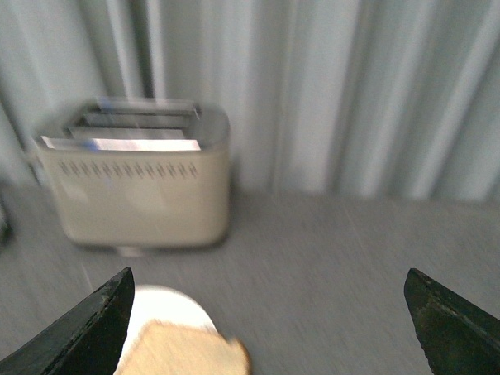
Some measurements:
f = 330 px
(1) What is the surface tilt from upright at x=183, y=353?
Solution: 78 deg
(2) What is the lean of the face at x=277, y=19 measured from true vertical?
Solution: 2 deg
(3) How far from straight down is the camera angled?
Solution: 59 deg
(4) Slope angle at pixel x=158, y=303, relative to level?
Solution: 32 deg
